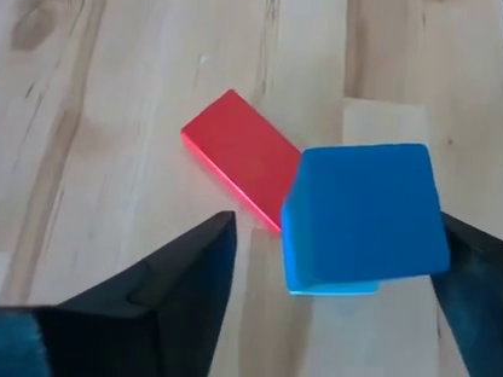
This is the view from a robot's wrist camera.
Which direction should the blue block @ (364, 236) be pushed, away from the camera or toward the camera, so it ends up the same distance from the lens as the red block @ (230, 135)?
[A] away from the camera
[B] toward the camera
A
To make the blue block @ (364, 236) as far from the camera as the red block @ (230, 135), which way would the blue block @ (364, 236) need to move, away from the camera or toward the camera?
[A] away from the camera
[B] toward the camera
A
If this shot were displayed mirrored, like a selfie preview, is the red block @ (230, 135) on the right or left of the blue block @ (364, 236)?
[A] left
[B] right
B
